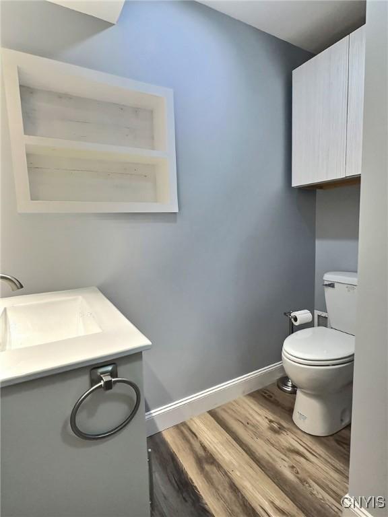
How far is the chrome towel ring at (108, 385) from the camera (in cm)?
65.1
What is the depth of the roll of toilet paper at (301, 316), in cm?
190.2
